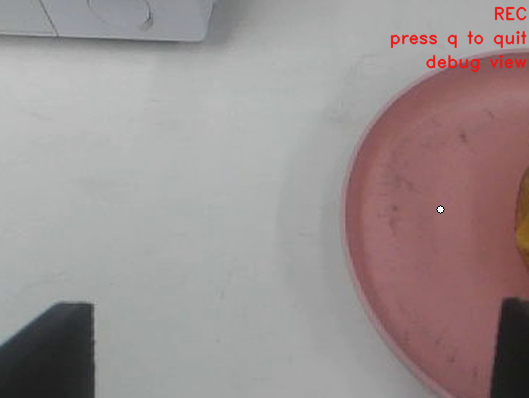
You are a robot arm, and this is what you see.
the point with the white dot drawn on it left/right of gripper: Right.
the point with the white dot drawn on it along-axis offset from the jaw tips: 0.25 metres.
